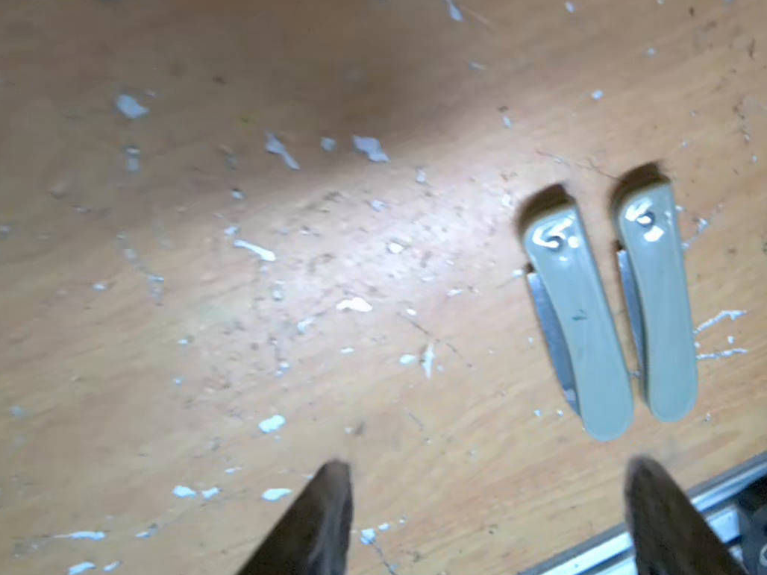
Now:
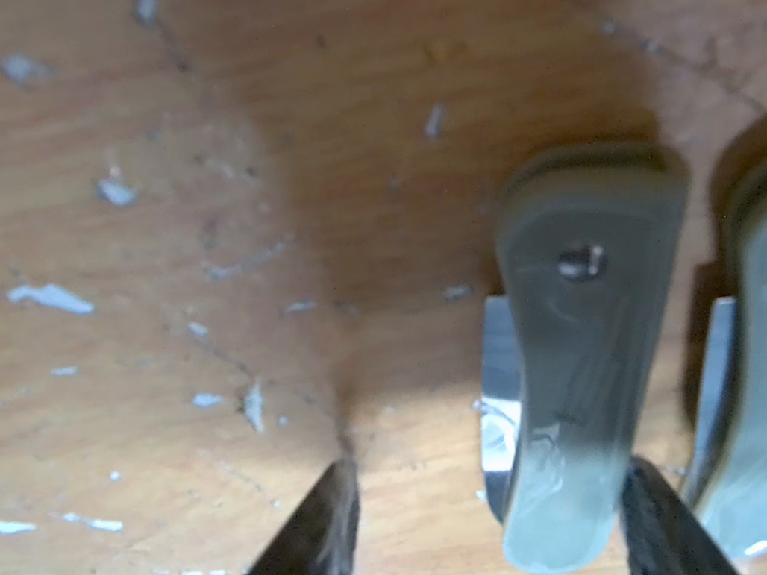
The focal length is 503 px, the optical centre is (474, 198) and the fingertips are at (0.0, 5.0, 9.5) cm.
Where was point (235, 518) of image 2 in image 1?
[405, 460]
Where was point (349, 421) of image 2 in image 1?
[472, 362]
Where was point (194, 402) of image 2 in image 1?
[400, 361]
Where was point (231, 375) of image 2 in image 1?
[421, 339]
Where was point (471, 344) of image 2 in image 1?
[528, 300]
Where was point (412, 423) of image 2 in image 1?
[499, 359]
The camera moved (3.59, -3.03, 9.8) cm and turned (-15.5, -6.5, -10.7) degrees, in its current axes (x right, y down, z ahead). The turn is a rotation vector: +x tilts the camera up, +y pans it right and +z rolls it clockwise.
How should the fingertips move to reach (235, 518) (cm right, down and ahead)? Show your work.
In image 1: (405, 460)
Lens distortion: small
Without the rotation = (405, 460) rotated by (15.5, 6.5, 10.7) degrees = (436, 293)
Disparity in y = 293 - 518 = -225 px
Pixels from centre = 293 - 198 = 95 px
Depth = (focal length * move down - pixels from centre * move ahead) / disparity = (503 * (-3.03) - 95 * 9.8) / (-225) = (-1524.09 - 931) / (-225) = -2455.09 / (-225) = 10.9 cm
Right of the camera ~ -5.2 cm
Down from the camera ~ 6.5 cm
Offset = (right, down, depth) - fingertips = (-5.2, 6.5, 10.9) - (0.0, 5.0, 9.5) = (-5.2, 1.5, 1.4) cm
If I closed now, would that point be between the fingertips? no
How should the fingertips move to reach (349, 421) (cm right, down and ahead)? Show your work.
In image 1: (472, 362)
Lens distortion: small
Without the rotation = (472, 362) rotated by (15.5, 6.5, 10.7) degrees = (511, 224)
Disparity in y = 224 - 421 = -197 px
Pixels from centre = 224 - 198 = 26 px
Depth = (focal length * move down - pixels from centre * move ahead) / disparity = (503 * (-3.03) - 26 * 9.8) / (-197) = (-1524.09 - 254.8) / (-197) = -1778.89 / (-197) = 9.0 cm
Right of the camera ~ -2.3 cm
Down from the camera ~ 3.8 cm
Offset = (right, down, depth) - fingertips = (-2.3, 3.8, 9.0) - (0.0, 5.0, 9.5) = (-2.3, -1.2, -0.5) cm
If I closed now, would that point be between the fingertips? maybe
